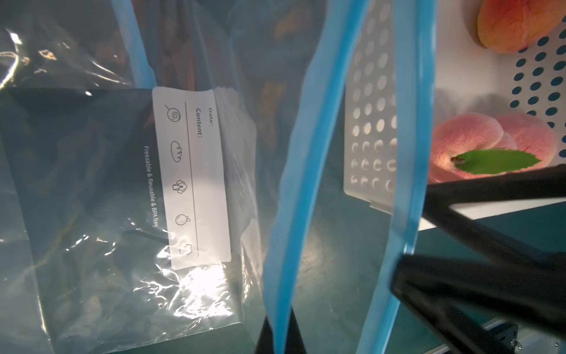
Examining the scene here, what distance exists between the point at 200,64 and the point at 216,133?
0.164 ft

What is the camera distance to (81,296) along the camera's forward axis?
0.512 feet

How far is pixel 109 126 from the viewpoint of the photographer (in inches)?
5.67

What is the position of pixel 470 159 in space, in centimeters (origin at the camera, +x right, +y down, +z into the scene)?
(18.6, -3.0, 19.2)

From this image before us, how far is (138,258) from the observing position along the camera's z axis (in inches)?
6.45

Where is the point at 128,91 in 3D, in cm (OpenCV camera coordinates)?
(-10.9, -6.8, 14.4)

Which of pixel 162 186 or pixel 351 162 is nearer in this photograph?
pixel 162 186

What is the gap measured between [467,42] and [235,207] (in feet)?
1.030

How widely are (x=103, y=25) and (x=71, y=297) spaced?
0.188 m

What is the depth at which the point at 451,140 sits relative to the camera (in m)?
0.202

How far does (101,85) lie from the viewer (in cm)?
13.9

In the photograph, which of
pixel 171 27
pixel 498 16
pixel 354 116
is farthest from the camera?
pixel 498 16

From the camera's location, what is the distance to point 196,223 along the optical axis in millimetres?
172

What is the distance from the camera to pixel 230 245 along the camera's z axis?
18.6cm

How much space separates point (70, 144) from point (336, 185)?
0.726 ft

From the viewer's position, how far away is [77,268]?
0.499ft

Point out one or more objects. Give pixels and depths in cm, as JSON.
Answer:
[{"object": "peach", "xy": [465, 144], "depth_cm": 19.7}]

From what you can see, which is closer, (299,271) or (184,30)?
(184,30)
